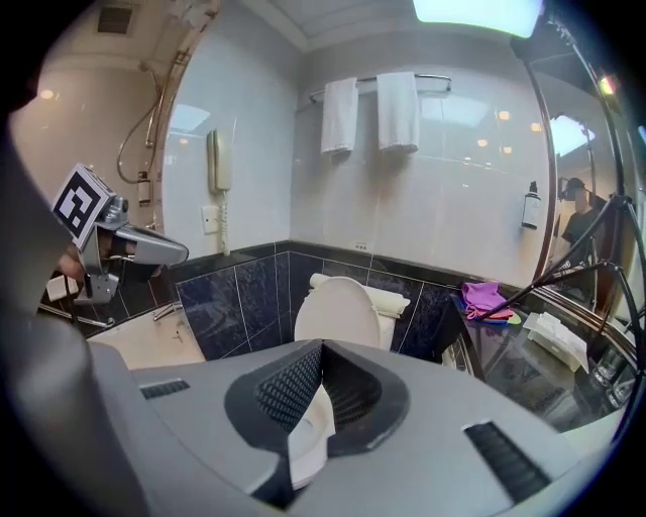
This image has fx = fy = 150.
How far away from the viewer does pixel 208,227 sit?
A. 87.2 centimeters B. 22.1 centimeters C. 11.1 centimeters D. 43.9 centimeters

D

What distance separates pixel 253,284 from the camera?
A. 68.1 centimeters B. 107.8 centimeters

A

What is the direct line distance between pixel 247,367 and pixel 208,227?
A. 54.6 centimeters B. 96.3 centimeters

A

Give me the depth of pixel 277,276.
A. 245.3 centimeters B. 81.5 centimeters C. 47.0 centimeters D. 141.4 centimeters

B

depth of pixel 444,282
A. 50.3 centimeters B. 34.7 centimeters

A

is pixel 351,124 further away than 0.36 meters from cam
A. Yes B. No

A

